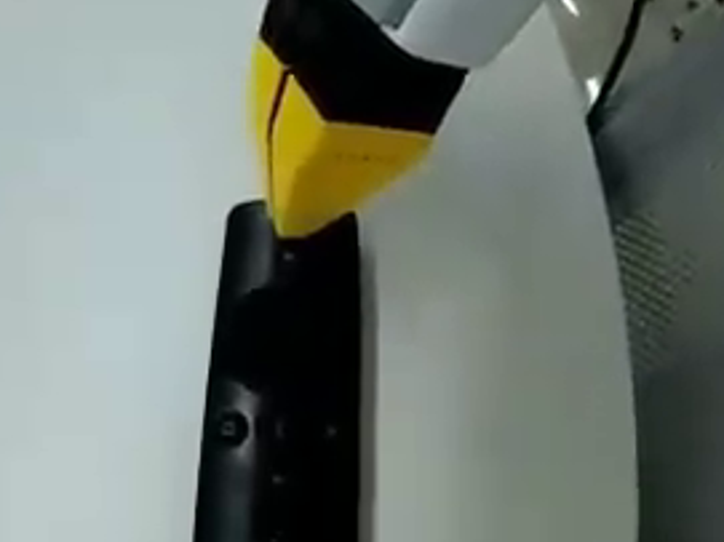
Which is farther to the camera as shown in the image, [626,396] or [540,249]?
[540,249]

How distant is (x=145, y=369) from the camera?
5.59 inches

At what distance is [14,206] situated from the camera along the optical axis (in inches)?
6.50

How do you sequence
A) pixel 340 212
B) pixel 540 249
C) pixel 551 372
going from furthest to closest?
pixel 540 249 → pixel 551 372 → pixel 340 212

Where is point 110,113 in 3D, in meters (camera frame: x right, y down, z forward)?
(-0.091, -0.061, 0.190)

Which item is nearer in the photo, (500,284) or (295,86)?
(295,86)

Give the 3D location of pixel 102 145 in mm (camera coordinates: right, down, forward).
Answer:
(-90, -46, 181)

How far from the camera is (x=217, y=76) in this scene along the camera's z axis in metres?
0.203

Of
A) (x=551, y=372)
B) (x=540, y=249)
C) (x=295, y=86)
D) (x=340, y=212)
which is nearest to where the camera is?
(x=295, y=86)

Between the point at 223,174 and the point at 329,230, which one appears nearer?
the point at 329,230

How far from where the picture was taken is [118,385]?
0.139 meters

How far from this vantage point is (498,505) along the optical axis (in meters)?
0.133

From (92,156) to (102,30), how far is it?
0.081 m

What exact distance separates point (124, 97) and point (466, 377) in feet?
0.517

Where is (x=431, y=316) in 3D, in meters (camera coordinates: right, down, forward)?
(0.020, 0.013, 0.159)

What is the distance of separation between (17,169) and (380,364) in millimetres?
144

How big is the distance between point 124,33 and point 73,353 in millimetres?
150

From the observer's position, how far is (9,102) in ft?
0.626

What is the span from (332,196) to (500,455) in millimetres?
79

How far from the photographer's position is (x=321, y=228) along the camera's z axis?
0.135 meters

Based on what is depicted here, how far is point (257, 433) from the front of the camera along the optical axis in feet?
0.368

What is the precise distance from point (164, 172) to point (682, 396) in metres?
0.185

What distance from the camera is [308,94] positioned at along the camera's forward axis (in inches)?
4.08
